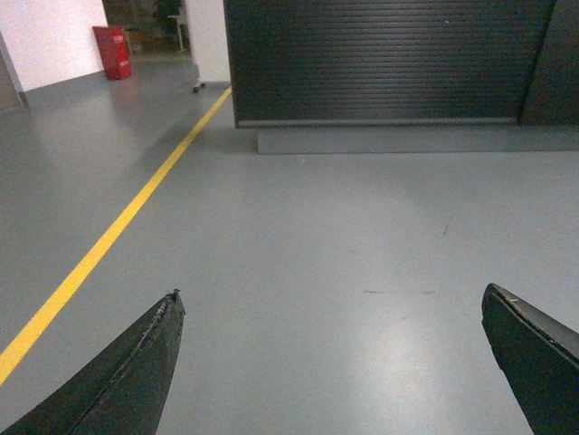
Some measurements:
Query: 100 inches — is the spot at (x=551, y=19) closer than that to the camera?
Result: Yes
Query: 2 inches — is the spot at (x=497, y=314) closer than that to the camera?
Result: No
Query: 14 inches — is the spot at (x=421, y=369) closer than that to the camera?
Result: No
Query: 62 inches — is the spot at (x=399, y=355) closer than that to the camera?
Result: Yes
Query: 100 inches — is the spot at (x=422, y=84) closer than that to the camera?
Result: Yes
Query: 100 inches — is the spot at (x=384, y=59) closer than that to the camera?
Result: Yes
